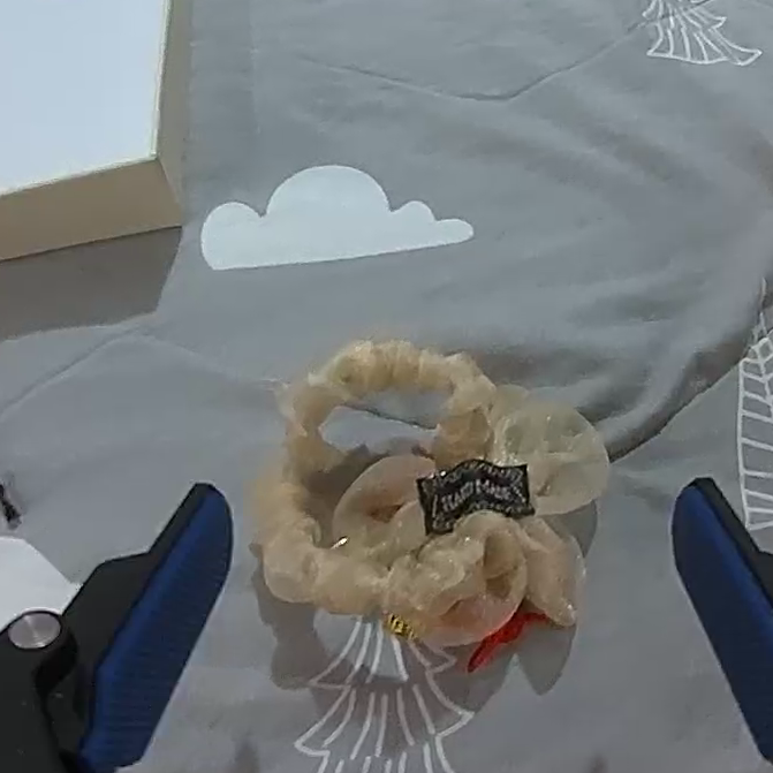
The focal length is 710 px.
Tell me if the cream scrunchie would slide into a 0.03 m opening without touching the sides. (Y/N)
N.
I'd like to know the distance between the white tray located at (165, 22) and the bed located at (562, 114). Answer in a sentence.
The white tray and the bed sit about 0.139 m from each other.
Estimate the camera's range to the white tray. Answer in a sentence.
Measured from the camera, the white tray is 0.209 m away.
which is nearer, the bed or the cream scrunchie
Answer in a sentence.
Measured from the camera, the closer of the bed and the cream scrunchie is the cream scrunchie.
